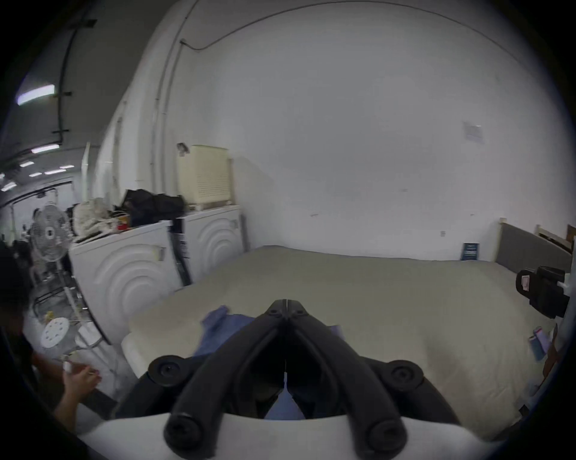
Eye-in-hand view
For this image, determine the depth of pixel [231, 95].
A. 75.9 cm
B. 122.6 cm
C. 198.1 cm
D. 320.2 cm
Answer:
B. 122.6 cm
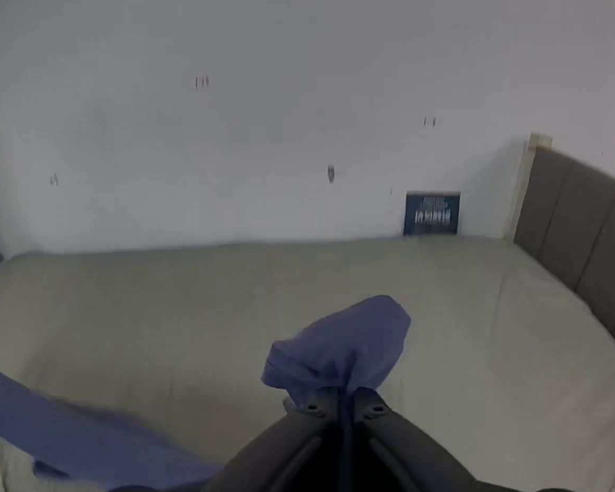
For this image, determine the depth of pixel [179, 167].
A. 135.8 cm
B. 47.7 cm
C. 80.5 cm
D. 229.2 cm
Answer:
C. 80.5 cm
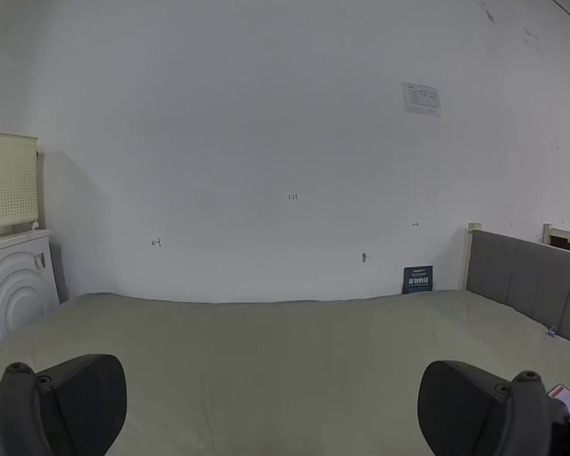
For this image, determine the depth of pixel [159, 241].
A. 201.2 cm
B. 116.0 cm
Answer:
B. 116.0 cm
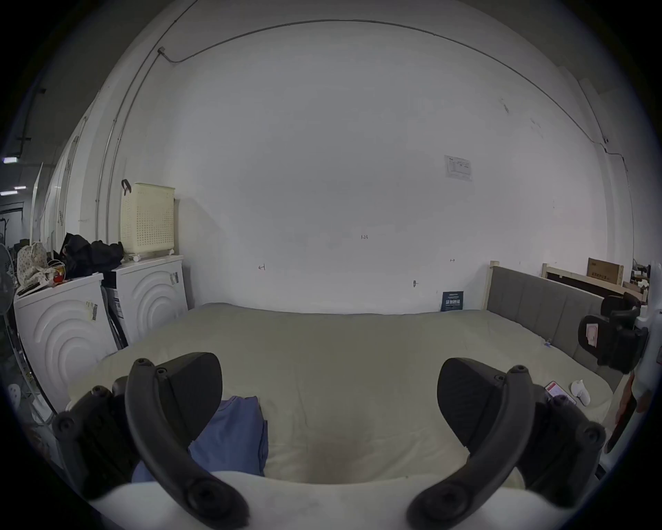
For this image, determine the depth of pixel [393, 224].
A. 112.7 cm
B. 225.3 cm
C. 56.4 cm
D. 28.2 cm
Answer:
A. 112.7 cm
